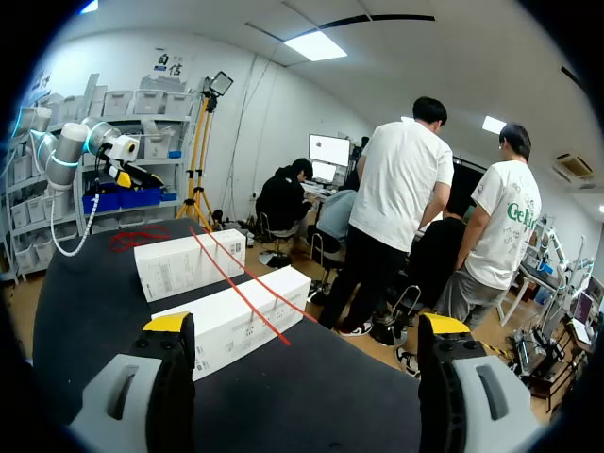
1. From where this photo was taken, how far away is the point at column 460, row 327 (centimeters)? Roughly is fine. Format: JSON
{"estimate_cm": 6}
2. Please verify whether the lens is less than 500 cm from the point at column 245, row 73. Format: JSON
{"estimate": true}
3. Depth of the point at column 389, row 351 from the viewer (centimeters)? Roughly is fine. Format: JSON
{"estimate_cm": 117}
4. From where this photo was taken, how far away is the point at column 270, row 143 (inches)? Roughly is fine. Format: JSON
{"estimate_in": 114}
